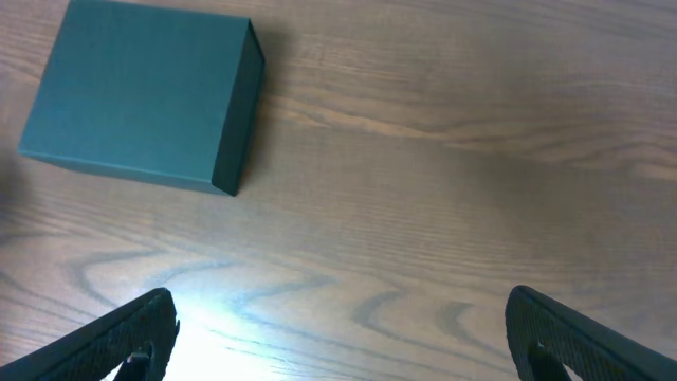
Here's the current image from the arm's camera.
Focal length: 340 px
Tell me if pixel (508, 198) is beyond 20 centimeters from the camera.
Yes
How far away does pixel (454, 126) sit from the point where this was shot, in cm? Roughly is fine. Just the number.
42
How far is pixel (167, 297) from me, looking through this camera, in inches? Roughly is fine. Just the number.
4
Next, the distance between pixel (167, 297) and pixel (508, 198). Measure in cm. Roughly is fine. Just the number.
40
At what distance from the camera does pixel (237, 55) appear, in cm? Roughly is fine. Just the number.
35
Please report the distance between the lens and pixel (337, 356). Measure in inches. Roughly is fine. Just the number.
15
